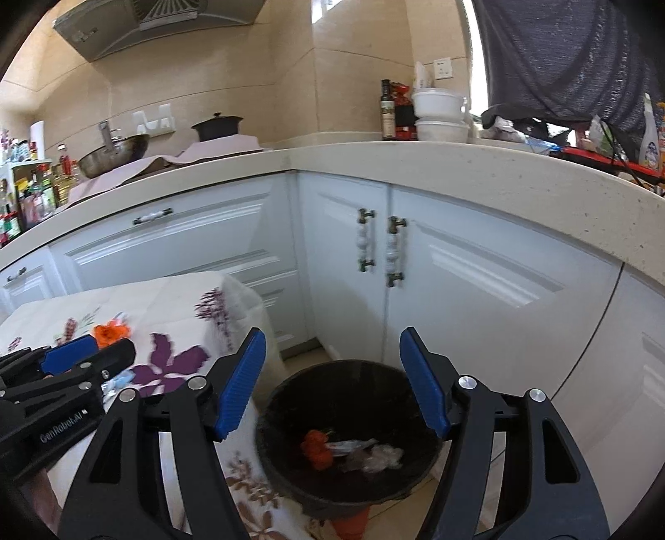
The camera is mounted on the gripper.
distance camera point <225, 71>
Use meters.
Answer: 0.869 m
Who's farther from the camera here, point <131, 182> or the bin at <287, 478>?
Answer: point <131, 182>
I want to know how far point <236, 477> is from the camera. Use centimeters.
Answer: 17.6 cm
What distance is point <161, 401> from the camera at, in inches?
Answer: 2.5 in
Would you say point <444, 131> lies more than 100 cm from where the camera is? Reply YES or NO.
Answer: NO
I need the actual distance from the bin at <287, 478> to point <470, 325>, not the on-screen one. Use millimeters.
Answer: 327 mm
